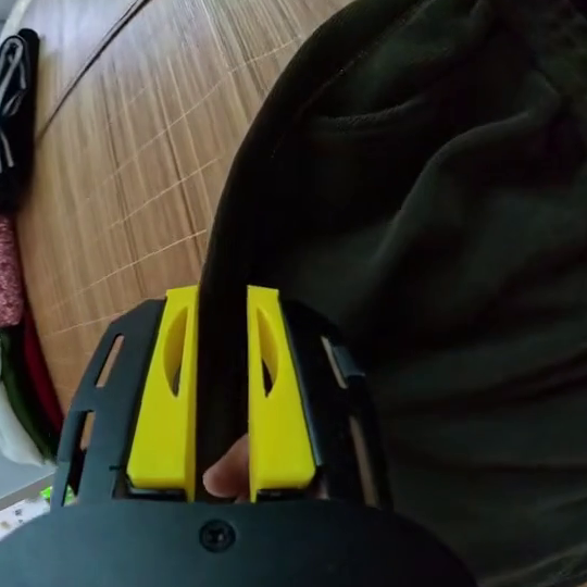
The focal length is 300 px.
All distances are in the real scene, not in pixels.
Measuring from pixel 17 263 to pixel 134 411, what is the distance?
0.810m

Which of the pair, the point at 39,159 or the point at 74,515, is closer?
the point at 74,515

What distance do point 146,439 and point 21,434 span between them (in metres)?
0.809

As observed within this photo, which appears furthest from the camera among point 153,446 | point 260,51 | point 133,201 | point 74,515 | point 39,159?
point 39,159

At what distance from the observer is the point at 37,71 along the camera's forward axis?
0.383 m

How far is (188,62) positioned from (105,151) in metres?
0.165

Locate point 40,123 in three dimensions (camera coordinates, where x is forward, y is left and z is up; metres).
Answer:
(0.394, 0.464, 0.346)

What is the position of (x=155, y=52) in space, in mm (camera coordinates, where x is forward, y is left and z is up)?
(246, 131, 265)

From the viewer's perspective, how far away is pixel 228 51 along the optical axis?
0.698 ft

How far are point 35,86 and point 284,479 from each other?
0.780 metres

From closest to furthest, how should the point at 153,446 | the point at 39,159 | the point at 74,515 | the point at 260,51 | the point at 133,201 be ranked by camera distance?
the point at 74,515 < the point at 153,446 < the point at 260,51 < the point at 133,201 < the point at 39,159

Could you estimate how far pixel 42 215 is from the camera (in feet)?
1.431

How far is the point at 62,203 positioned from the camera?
1.268ft

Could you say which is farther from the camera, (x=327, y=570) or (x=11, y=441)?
(x=11, y=441)

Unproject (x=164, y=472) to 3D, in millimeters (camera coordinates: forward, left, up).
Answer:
(54, 26, -39)

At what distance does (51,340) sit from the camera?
1.717ft

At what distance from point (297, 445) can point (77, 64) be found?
1.874 feet

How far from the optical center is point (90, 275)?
375mm

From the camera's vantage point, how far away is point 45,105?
38.0 centimetres

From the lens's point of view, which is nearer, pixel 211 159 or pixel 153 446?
pixel 153 446

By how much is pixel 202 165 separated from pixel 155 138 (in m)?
0.077

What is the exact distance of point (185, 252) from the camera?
27.7cm

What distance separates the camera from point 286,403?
0.076m
